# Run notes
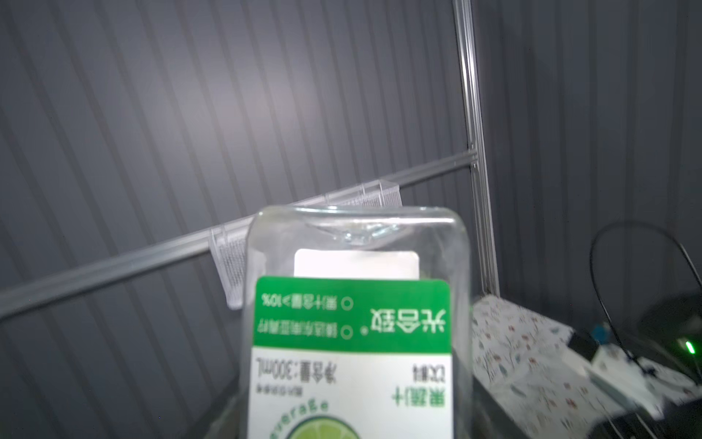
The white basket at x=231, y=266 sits 414 mm from the camera.
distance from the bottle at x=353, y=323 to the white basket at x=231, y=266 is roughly 410 mm
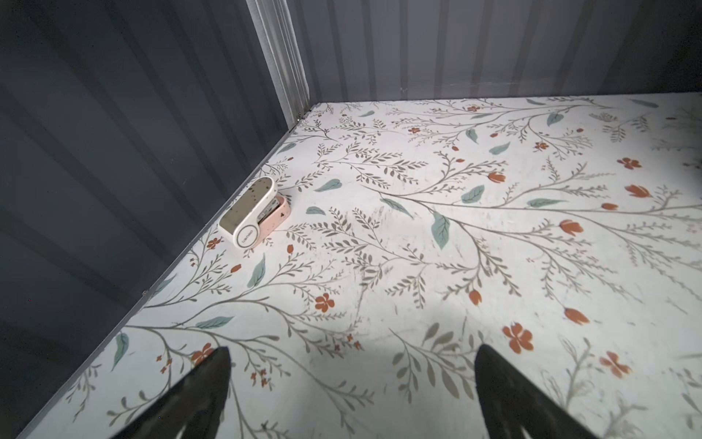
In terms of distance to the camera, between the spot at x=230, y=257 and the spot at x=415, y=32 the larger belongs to the spot at x=415, y=32.
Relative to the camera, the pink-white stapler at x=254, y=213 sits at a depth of 220 mm.
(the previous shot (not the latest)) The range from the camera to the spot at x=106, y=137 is 421 mm.
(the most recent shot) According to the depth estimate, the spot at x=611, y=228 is 189 mm from the camera.
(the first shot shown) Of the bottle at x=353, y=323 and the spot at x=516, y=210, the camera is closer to the bottle at x=353, y=323.
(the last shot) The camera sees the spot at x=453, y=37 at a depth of 364 mm.
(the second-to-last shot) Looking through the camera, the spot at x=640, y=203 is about 505 mm away.
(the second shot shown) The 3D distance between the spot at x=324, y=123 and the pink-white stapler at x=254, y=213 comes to 223 mm.
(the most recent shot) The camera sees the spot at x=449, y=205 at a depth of 232 mm.
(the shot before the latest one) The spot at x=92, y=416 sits 456 mm from the camera.
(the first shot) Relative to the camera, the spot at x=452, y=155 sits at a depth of 763 mm.
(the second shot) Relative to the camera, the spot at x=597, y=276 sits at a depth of 167 mm.
